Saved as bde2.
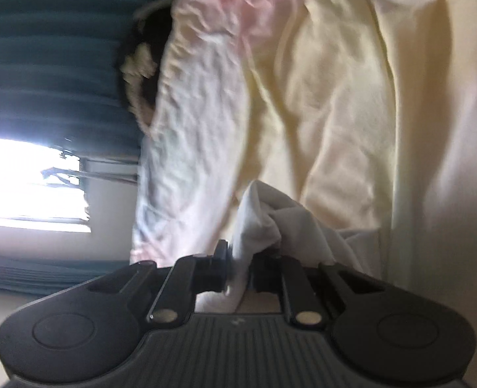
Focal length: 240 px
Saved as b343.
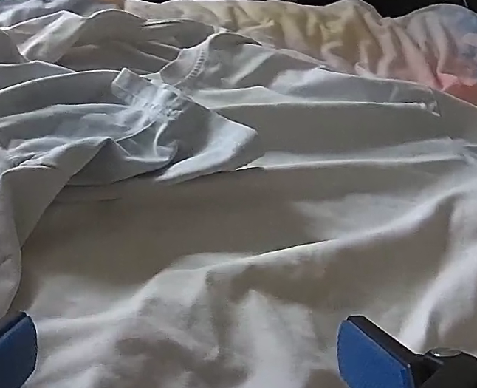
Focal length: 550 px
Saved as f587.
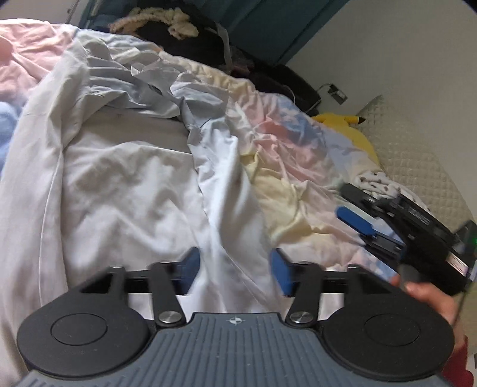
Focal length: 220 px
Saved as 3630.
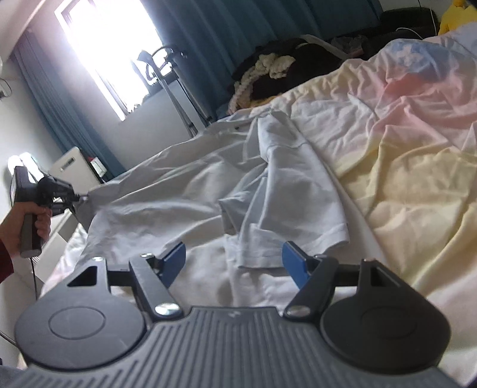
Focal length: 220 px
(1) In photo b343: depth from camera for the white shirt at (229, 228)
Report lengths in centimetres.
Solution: Depth: 27.8 cm.
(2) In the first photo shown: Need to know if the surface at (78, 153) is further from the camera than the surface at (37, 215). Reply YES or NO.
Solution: NO
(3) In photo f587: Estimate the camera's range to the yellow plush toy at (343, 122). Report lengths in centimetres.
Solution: About 99.7 cm from the camera.
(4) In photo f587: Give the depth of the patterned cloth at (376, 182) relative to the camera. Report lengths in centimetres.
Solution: Approximately 68.1 cm.
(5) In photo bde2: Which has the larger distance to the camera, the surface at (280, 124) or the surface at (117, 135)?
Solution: The surface at (117, 135) sits farther back.
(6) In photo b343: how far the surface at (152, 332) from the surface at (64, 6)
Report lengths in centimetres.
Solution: They're about 41.0 cm apart.
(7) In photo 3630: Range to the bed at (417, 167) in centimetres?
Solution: About 18.0 cm.
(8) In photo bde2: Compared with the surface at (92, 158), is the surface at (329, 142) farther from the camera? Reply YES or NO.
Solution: NO
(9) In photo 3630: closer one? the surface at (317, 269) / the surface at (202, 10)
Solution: The closer one is the surface at (317, 269).
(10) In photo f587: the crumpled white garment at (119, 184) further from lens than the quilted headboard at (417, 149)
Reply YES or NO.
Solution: NO
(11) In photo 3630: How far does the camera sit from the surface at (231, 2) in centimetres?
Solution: I'd estimate 110.8 cm.
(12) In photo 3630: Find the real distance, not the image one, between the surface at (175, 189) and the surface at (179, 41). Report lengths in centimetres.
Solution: Roughly 137.5 cm.
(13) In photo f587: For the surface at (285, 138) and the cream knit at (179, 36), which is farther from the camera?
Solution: Probably the cream knit at (179, 36).
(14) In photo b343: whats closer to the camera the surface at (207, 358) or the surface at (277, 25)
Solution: It looks like the surface at (207, 358) is nearer.
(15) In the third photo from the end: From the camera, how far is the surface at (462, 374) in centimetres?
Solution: The depth is 9.3 cm.
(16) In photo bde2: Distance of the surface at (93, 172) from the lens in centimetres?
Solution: Close to 118.5 cm.
